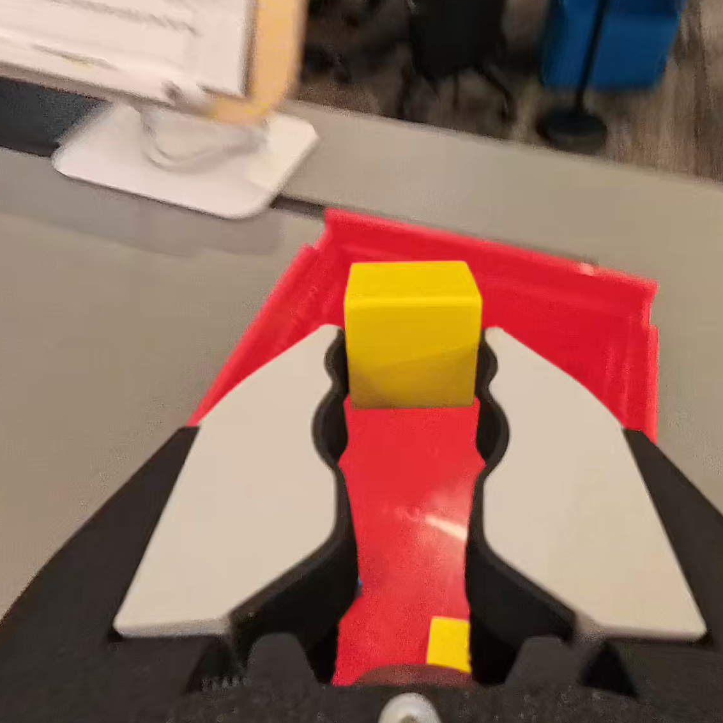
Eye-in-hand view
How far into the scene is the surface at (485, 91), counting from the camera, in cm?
188.3 cm
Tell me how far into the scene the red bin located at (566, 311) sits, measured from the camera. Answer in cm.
32.5 cm
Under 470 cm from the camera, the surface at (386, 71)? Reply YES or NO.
YES
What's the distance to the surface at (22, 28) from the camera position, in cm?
41.5 cm
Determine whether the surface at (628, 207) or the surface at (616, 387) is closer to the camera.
the surface at (616, 387)
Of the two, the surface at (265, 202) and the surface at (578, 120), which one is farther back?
the surface at (578, 120)
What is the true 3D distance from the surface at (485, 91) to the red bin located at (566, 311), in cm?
186.0 cm
